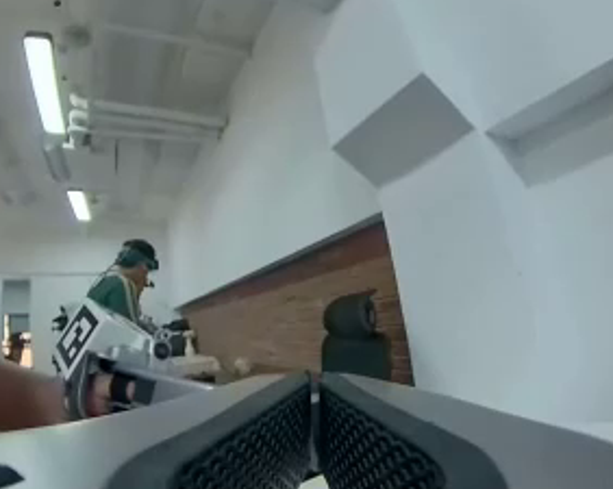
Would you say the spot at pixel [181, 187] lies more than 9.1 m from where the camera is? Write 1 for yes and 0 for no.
0
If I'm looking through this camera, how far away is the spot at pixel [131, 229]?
I'd estimate 5.23 m.
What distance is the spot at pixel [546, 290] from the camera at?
Estimated at 0.70 m.
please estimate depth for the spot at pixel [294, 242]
Its depth is about 1.70 m.
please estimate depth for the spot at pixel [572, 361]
I'd estimate 0.70 m.
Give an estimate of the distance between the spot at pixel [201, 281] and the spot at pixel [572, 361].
It's about 3.26 m.
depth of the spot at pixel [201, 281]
It's 3.41 m away.
